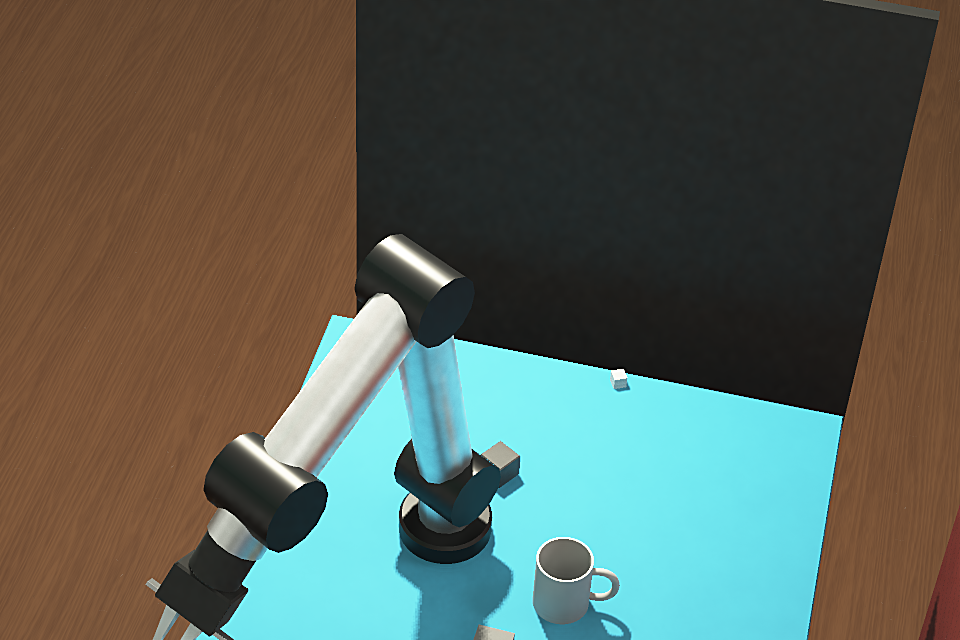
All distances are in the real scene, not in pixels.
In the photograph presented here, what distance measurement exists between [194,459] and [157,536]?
0.656 ft

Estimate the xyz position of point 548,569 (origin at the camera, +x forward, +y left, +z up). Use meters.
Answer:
(2.755, -0.090, -0.327)

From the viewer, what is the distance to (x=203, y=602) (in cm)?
238.1

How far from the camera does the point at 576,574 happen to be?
2.759m

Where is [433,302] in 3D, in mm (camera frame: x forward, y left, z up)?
(2393, 53, 20)

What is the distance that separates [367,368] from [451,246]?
0.836m

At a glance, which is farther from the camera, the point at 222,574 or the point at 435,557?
the point at 435,557

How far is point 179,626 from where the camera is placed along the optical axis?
12.352 ft

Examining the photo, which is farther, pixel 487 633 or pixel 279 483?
pixel 487 633

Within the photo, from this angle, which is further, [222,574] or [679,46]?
[679,46]

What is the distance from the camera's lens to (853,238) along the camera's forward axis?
300.2 cm

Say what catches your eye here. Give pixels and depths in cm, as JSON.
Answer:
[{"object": "block", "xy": [618, 378], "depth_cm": 302.4}]

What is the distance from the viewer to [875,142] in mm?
2878

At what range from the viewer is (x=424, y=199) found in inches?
123.89

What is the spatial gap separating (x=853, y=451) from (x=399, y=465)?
162.7 centimetres

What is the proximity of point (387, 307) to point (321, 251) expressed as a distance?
6.880 feet

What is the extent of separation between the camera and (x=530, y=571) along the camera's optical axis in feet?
9.150

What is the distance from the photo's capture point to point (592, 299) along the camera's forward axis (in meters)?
3.205
